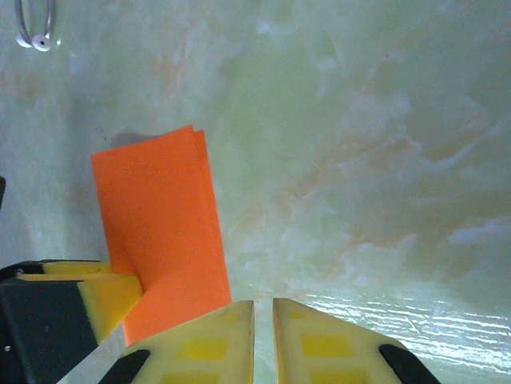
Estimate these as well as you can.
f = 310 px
1. Find how much the blue stethoscope at (40,42) is above or below the end effector axis, per the wrist camera. Give it in centimetres. A rough figure will do.
Relative to where the jaws point in the wrist view, the blue stethoscope at (40,42) is 8 cm up.
2. from the fingertips, is the orange sheet at (153,183) under 9 cm away
(yes/no)
No.
3. Would a move to the left bring the gripper in line with the blue stethoscope at (40,42)? (yes/no)
Yes.
4. How far ahead of your fingertips is the blue stethoscope at (40,42), counting only the way the gripper faces? Give it in centimetres. A rough figure will do.
To be level with the blue stethoscope at (40,42), the gripper must still advance 20 cm.
